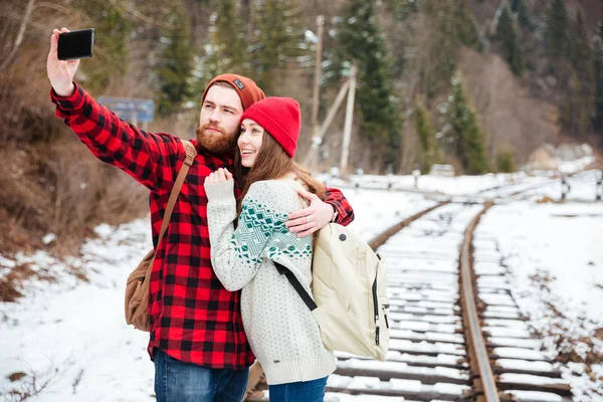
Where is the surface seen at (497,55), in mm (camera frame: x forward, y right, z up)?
(54562, 21889, 16179)

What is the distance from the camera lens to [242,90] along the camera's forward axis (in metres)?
2.07

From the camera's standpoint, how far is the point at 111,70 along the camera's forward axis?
444 inches

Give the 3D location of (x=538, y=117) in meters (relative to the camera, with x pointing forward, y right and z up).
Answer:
(52.09, 25.17, 8.93)

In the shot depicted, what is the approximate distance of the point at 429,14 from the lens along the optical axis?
4800 centimetres

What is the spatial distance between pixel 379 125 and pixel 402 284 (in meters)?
29.6

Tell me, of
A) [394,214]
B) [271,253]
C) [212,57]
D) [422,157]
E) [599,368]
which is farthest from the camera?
[422,157]

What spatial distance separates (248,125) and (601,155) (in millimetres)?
33612

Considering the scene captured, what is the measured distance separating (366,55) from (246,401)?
33520mm

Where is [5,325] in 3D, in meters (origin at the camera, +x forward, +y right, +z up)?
(4.84, -2.92, -1.23)

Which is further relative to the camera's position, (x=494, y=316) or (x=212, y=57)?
(x=212, y=57)

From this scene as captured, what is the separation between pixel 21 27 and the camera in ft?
24.6

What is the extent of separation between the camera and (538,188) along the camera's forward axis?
84.9ft

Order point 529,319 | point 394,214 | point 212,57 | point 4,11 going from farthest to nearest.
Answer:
point 212,57 → point 394,214 → point 4,11 → point 529,319

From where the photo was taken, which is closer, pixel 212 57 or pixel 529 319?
pixel 529 319

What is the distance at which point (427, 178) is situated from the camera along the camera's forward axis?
28.7m

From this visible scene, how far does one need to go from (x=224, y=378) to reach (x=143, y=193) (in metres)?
9.09

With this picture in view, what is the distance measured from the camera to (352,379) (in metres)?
3.98

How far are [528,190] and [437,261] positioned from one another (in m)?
18.5

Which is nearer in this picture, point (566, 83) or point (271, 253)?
point (271, 253)

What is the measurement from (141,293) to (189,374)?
384 millimetres

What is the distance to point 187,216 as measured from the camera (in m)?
1.96

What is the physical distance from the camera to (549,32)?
39.2 meters
